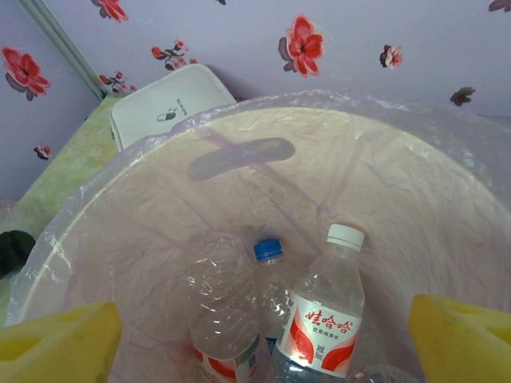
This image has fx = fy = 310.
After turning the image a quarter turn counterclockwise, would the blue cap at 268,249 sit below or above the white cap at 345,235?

below

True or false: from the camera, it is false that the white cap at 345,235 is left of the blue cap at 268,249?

true

